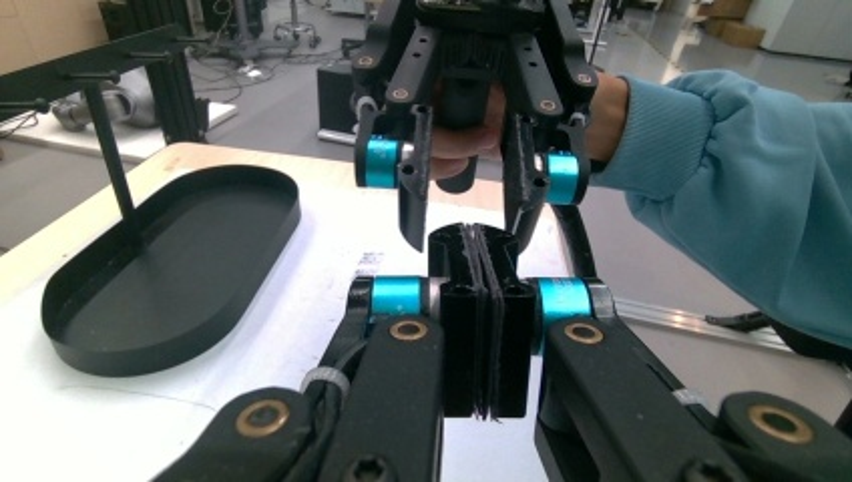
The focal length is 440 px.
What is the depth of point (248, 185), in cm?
54.9
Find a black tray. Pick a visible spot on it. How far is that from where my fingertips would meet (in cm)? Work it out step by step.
Where the fingertips would meet: at (466, 265), depth: about 11.2 cm
Black tray: at (149, 296), depth: about 39.0 cm
Ahead = object depth - fingertip depth = 39.0 - 11.2 = 27.8 cm
Right of the fingertips: about -25.9 cm
Down from the fingertips: about 4.5 cm
Total distance = sqrt(ahead^2 + right^2 + down^2) = sqrt(27.8^2 + (-25.9)^2 + 4.5^2) = 38.3 cm
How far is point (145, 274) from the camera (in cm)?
41.3
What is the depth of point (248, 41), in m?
3.39
